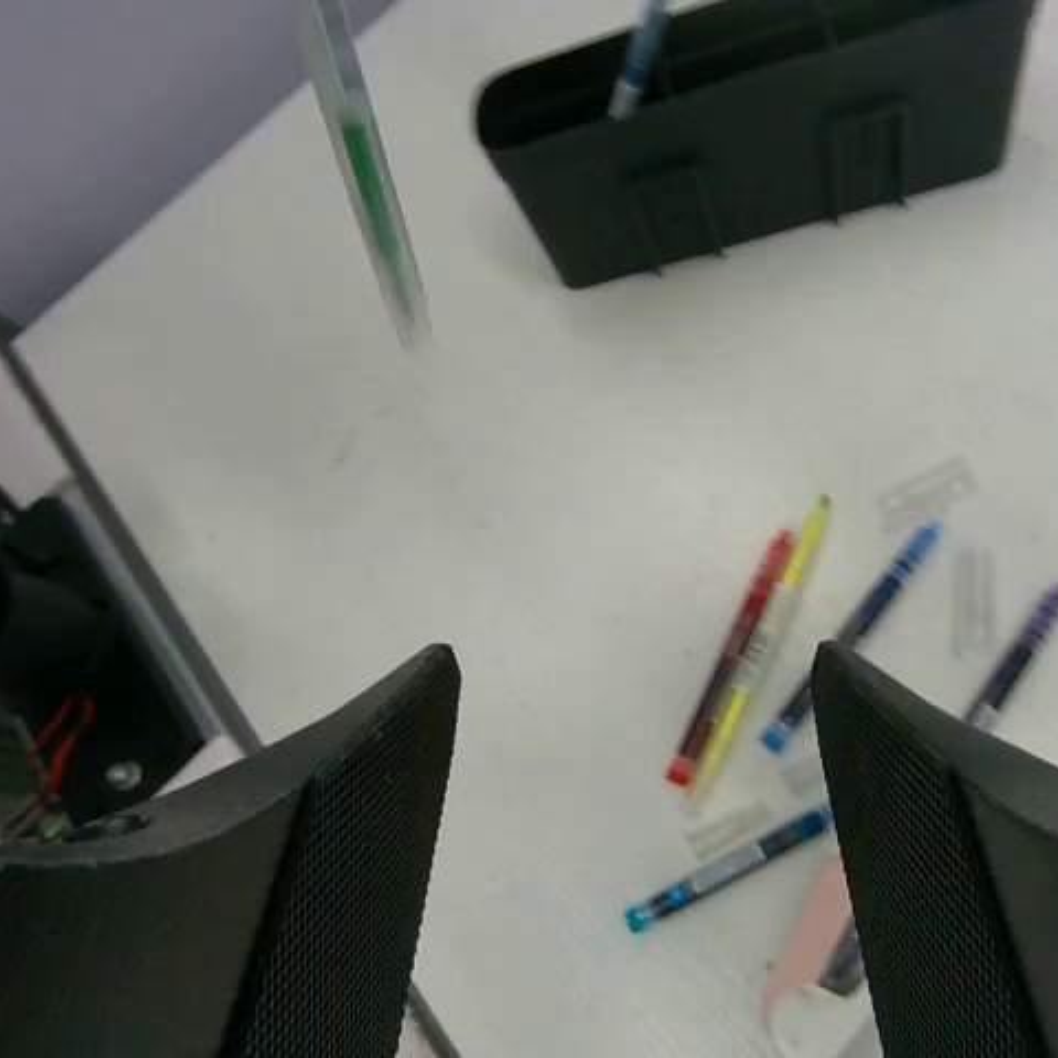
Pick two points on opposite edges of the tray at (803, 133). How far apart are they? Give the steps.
Physical size ~ 22.5 cm
Edge pixels: (506, 184), (1025, 43)
Apparent size = sqrt((1025 - 506)**2 + (184 - 43)**2) = 538 px
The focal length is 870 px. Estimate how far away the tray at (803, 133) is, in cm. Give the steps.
Depth = focal length * physical size / apparent size = 870 * 22.5 / 538 = 36.4 cm
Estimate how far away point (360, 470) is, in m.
0.451
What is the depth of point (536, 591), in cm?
40.1
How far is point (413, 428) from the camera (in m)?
0.452
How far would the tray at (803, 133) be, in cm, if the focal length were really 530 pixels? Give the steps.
Depth = focal length * physical size / apparent size = 530 * 22.5 / 538 = 22.2 cm
